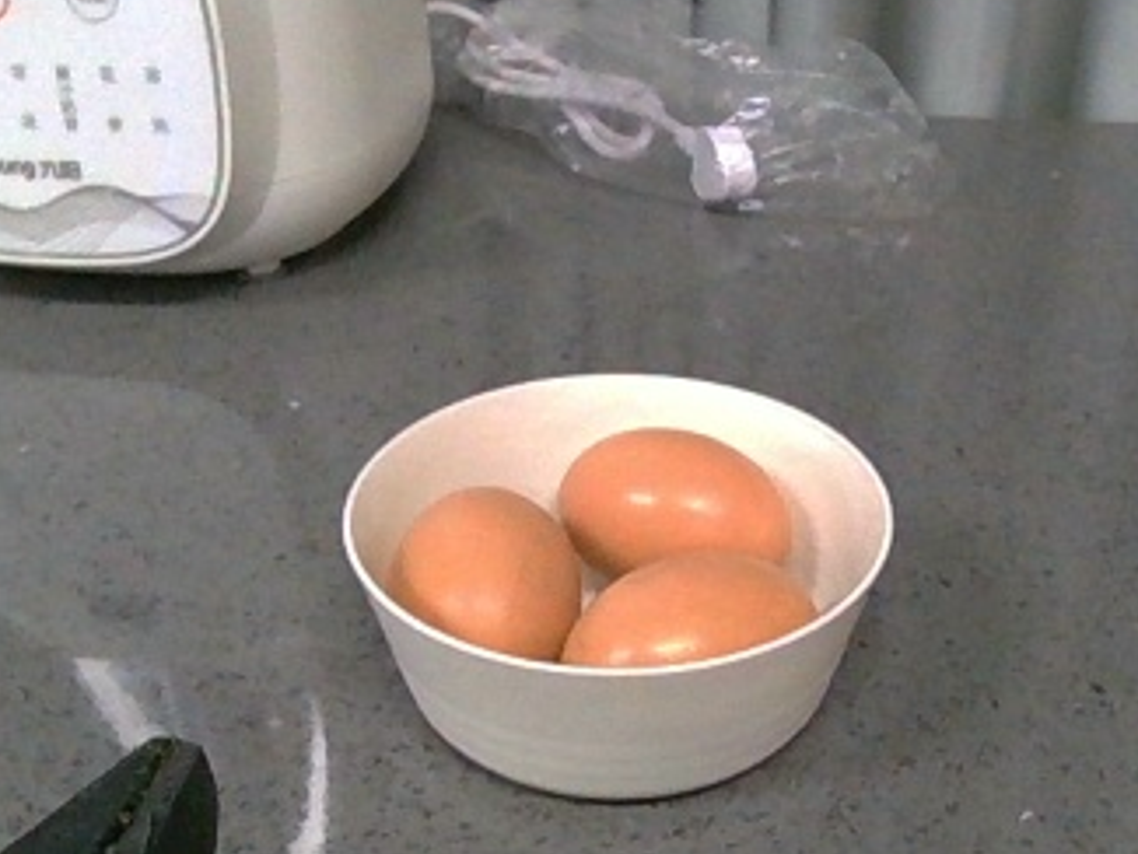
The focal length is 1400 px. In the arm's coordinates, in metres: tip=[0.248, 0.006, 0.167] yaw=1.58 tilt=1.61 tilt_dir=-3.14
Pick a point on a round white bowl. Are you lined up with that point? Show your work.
Round white bowl: pixel (621, 698)
Spot straight below the gripper: below the image
Gap right in the image ≈ -0.013 m
Gap up in the image ≈ 0.129 m
Image right, in the arm's axes = (cos(yaw), sin(yaw)) = (cos(1.58), sin(1.58)) = (-0.009, 1.000)
Image up, in the arm's axes = (-sin(yaw), cos(yaw)) = (-1.000, -0.009)
Move = gap right · image right + gap up · image up = -0.013 · (-0.009, 1.000) + 0.129 · (-1.000, -0.009) = (-0.129, -0.014) m
New position = tip + move = (0.248, 0.006) + (-0.129, -0.014) = (0.119, -0.008) m
Length of the move = √((-0.129)² + (-0.014)²) = 0.130 m
Lined up (within 0.02 m)? 0.130 ≥ 0.02, so no
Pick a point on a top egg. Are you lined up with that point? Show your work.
Top egg: pixel (677, 495)
Spot straight below the gripper: below the image
Gap right in the image ≈ -0.001 m
Gap up in the image ≈ 0.203 m
Image right, in the arm's axes = (cos(yaw), sin(yaw)) = (cos(1.58), sin(1.58)) = (-0.009, 1.000)
Image up, in the arm's axes = (-sin(yaw), cos(yaw)) = (-1.000, -0.009)
Move = gap right · image right + gap up · image up = -0.001 · (-0.009, 1.000) + 0.203 · (-1.000, -0.009) = (-0.203, -0.003) m
New position = tip + move = (0.248, 0.006) + (-0.203, -0.003) = (0.045, 0.003) m
Length of the move = √((-0.203)² + (-0.003)²) = 0.203 m
Lined up (within 0.02 m)? 0.203 ≥ 0.02, so no
